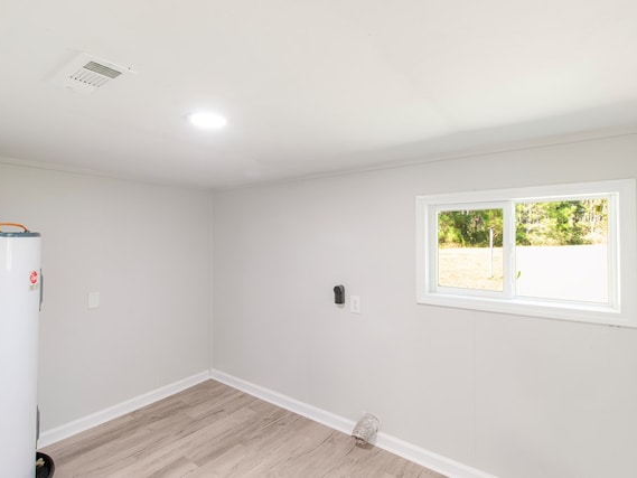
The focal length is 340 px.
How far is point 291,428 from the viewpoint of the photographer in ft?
9.24

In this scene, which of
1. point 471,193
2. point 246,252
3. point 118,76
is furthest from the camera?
point 246,252

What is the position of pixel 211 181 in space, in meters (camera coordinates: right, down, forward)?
(-1.03, -0.55, 3.26)

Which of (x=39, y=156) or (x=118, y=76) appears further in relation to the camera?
(x=39, y=156)

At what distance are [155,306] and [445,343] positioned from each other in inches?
104

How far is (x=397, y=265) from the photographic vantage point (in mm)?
2531

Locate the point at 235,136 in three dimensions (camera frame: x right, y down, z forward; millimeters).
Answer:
(-454, -564, 1865)

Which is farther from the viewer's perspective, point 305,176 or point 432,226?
point 305,176

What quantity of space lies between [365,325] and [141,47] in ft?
7.49

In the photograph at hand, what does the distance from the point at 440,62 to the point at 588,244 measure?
5.17 feet

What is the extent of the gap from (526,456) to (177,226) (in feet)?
11.1

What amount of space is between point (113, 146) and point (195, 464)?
7.14ft

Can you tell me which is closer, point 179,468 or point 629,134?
point 629,134

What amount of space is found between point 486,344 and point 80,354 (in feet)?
10.1

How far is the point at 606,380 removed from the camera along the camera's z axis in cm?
183

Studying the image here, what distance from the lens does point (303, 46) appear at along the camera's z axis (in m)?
1.00

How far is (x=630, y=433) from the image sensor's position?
5.80 feet

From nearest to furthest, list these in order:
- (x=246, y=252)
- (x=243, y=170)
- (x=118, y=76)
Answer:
1. (x=118, y=76)
2. (x=243, y=170)
3. (x=246, y=252)

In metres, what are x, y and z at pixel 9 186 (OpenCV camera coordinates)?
(-2.18, -0.37, 2.38)

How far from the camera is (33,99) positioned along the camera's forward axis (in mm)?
1353

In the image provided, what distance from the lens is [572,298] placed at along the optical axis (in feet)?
6.62

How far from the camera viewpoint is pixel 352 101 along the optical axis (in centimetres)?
141

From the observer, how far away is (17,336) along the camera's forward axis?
67.0 inches
